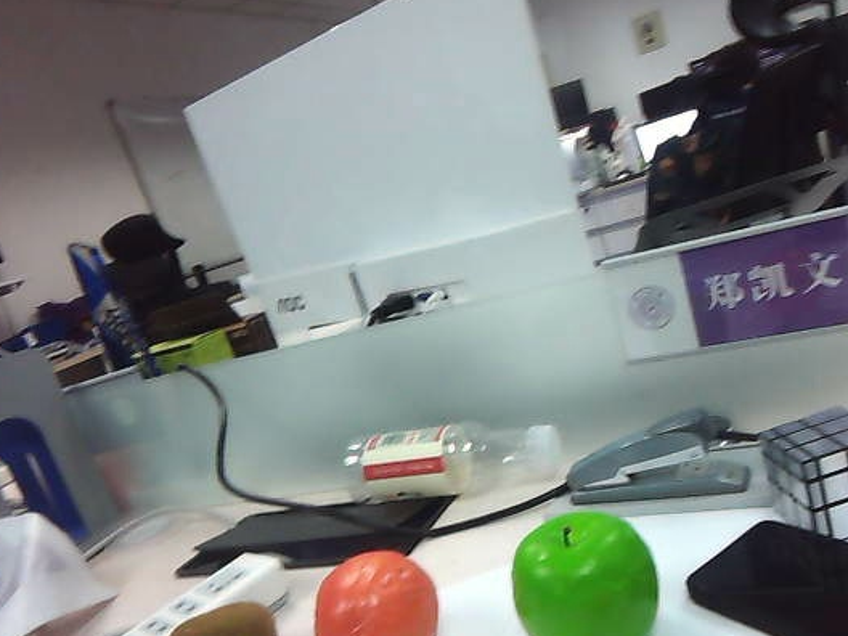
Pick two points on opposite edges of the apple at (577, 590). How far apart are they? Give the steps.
True size ≈ 7.7 cm
Endpoints: (513, 590), (657, 590)
Apparent size = 657 − 513 = 144 px
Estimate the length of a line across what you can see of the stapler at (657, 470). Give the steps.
True size ≈ 5.5 cm
Endpoints: (654, 424), (660, 498)
Apparent size = √((660 − 654)² + (498 − 424)²) = 74 px
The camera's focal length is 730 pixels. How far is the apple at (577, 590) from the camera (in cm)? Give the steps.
Distance from the camera = focal length × true size ÷ apparent size = 730 × 7.7 ÷ 144 = 39.0 cm
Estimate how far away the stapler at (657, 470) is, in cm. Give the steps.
Distance from the camera = focal length × true size ÷ apparent size = 730 × 5.5 ÷ 74 = 54.3 cm
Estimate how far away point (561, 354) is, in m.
0.64
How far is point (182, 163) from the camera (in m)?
4.83
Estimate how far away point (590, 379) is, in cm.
63.4
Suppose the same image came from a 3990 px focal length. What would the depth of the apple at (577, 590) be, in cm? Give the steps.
Distance from the camera = focal length × true size ÷ apparent size = 3990 × 7.7 ÷ 144 = 213.4 cm
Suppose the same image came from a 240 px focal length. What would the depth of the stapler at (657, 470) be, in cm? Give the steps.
Distance from the camera = focal length × true size ÷ apparent size = 240 × 5.5 ÷ 74 = 17.8 cm
